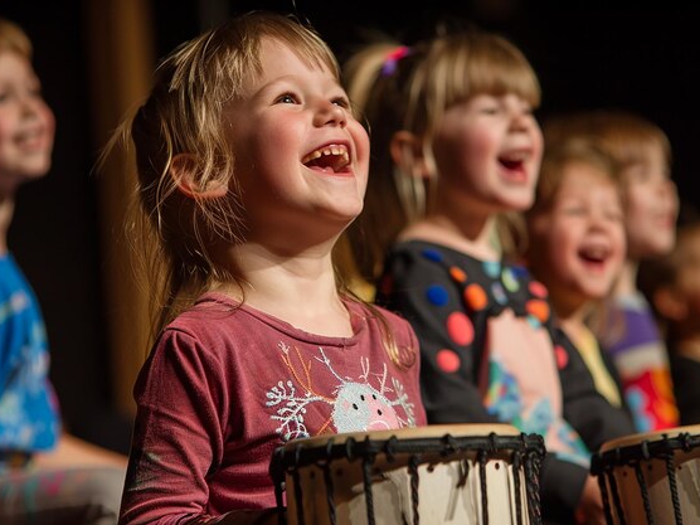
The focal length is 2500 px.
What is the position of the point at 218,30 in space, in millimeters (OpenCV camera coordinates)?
(-204, -360, 3882)

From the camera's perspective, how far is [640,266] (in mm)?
8137

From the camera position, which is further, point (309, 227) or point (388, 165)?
point (388, 165)

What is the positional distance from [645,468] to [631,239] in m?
3.75

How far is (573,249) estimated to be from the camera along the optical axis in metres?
5.88

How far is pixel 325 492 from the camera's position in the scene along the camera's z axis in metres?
2.98

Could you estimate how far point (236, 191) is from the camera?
373 cm

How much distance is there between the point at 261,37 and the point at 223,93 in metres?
0.14

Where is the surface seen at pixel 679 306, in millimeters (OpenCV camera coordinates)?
(1032, 138, 7825)

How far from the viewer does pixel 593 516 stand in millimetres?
4358

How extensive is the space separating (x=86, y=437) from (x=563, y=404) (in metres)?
2.34

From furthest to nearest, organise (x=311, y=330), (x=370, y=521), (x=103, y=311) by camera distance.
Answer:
1. (x=103, y=311)
2. (x=311, y=330)
3. (x=370, y=521)

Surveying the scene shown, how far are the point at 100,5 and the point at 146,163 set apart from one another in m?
5.52

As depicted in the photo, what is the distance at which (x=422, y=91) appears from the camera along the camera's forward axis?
17.0 ft

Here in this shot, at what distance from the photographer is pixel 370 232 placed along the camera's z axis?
17.5ft

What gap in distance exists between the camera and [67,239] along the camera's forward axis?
29.8 feet

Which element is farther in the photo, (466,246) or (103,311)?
(103,311)

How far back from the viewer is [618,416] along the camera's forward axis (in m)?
5.34

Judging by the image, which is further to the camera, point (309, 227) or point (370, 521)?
point (309, 227)

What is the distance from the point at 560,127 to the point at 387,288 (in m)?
2.22

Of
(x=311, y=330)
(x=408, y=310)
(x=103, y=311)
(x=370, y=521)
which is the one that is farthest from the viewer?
(x=103, y=311)

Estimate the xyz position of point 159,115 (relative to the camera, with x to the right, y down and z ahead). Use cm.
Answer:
(-29, -22, 382)

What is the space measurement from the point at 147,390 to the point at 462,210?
192 cm
